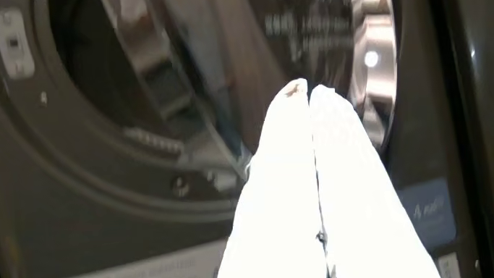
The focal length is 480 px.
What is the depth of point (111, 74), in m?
0.632
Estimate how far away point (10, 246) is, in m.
0.605
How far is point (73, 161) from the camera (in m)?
0.611
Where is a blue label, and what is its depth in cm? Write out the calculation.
Pixel: (424, 198)
Opposite edges: (420, 183), (442, 245)
Size in pixels = √((442 − 420)² + (245 − 183)²) = 66 px
Physical size ≈ 9.6 cm
Depth = focal length × physical size ÷ size in pixels = 480 × 9.6 ÷ 66 = 69.8 cm
